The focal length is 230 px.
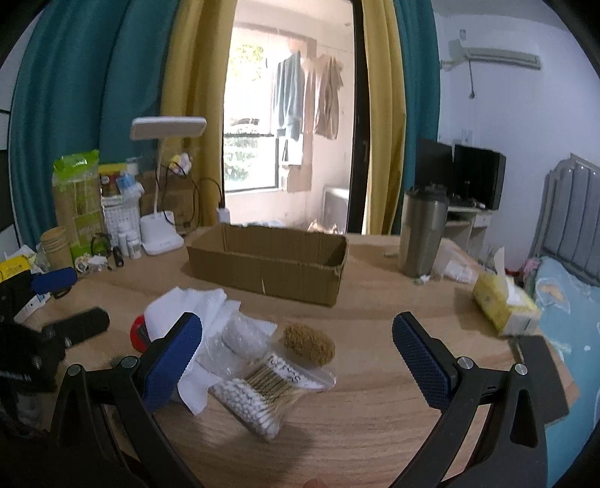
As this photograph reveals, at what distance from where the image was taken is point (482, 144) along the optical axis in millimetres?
1359

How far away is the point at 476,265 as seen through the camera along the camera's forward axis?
43.1 cm

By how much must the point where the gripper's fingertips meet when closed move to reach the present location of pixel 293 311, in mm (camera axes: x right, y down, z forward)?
(-6, 58, 192)

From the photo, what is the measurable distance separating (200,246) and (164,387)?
370 mm

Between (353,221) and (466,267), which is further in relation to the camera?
(353,221)

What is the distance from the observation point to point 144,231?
473mm

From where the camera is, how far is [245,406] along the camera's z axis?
0.516ft

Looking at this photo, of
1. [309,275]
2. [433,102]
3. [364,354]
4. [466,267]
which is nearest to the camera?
[364,354]

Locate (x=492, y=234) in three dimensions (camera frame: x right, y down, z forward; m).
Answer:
(1.696, -0.092, 1.466)

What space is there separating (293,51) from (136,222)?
1.687 meters

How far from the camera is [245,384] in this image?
172 mm

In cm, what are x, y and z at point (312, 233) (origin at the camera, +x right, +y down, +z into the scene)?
(2.9, -2.1, 42.3)

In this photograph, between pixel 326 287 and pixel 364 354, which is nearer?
pixel 364 354

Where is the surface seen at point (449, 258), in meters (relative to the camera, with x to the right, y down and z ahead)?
(0.284, 0.025, 0.361)

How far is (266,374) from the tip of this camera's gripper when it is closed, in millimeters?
99

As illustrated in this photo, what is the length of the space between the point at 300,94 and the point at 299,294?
62.68 inches

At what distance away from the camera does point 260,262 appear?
32.3 centimetres

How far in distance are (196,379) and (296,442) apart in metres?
0.113

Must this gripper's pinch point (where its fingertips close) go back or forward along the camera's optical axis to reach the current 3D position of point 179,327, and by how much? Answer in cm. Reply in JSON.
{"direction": "back", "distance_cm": 3.9}

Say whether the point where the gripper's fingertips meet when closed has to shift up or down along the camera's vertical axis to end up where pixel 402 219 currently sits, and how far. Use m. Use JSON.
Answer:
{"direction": "up", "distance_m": 0.086}

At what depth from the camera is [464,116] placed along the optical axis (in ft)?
4.668

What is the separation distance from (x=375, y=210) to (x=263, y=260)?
33.64 inches

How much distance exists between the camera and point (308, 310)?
0.325 meters

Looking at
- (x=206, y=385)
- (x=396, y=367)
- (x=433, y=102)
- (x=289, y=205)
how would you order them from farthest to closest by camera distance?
(x=289, y=205), (x=433, y=102), (x=396, y=367), (x=206, y=385)

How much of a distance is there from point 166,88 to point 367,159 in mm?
1102

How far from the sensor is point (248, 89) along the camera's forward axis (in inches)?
65.39

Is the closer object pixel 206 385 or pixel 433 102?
pixel 206 385
